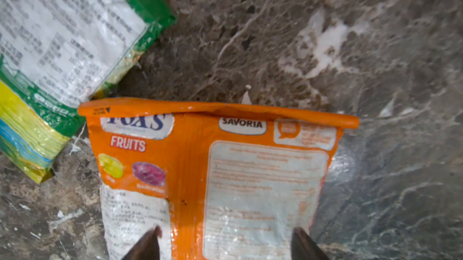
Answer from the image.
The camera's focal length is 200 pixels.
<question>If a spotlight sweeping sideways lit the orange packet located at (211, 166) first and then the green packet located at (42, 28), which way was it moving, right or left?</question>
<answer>left</answer>
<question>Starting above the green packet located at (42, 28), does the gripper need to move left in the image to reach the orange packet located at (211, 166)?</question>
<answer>no</answer>
